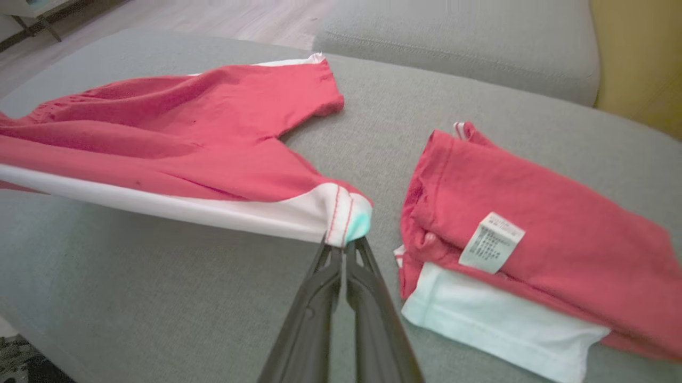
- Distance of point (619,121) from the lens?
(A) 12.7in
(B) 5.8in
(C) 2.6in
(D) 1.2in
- (A) 12.7in
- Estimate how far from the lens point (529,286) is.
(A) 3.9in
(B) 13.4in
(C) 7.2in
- (C) 7.2in
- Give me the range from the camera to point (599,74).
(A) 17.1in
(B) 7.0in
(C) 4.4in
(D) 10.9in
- (A) 17.1in
